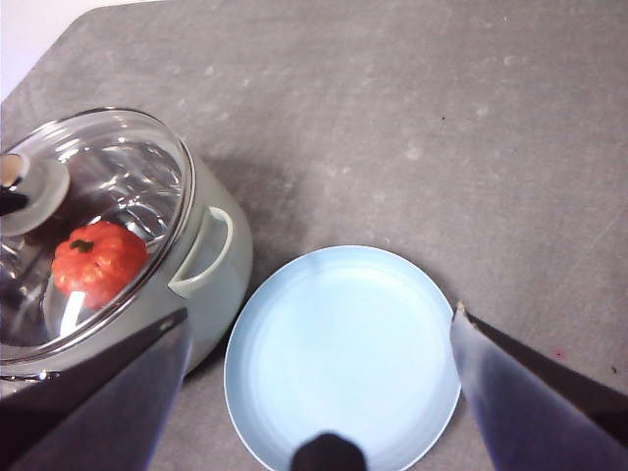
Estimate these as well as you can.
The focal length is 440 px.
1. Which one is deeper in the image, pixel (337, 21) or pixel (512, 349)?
pixel (337, 21)
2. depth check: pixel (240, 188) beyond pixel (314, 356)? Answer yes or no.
Yes
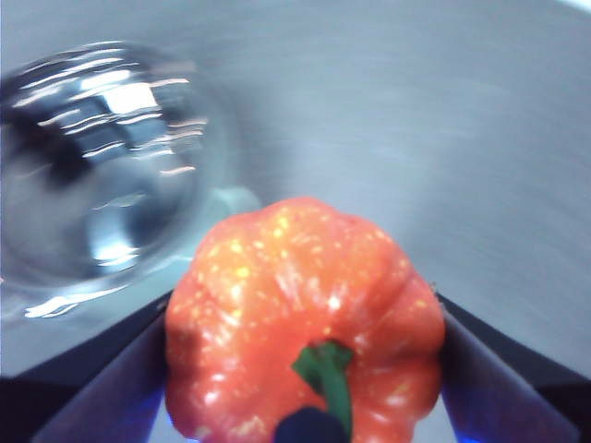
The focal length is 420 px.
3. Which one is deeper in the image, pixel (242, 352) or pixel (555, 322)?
pixel (555, 322)
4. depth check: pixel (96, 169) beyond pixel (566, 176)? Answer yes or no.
No
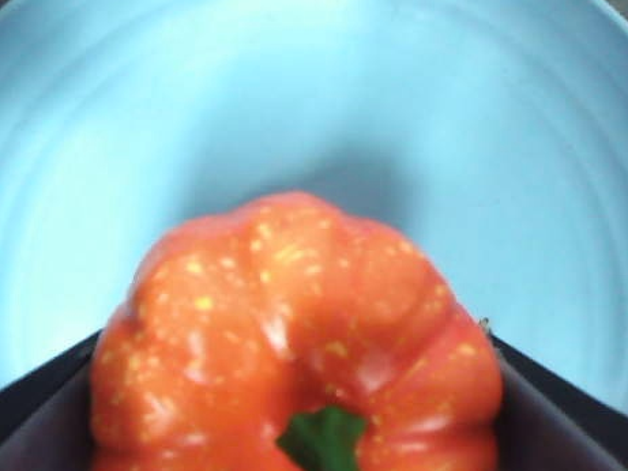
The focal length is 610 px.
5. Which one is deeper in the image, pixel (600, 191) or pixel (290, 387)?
pixel (600, 191)
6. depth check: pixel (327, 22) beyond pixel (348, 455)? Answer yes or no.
Yes
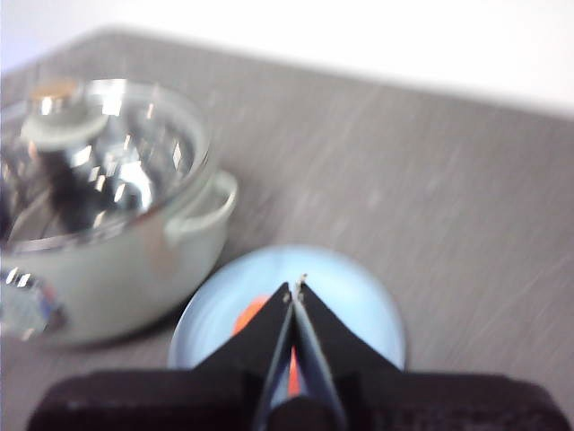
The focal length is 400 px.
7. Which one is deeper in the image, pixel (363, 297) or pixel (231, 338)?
pixel (363, 297)
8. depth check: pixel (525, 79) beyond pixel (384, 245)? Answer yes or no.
Yes
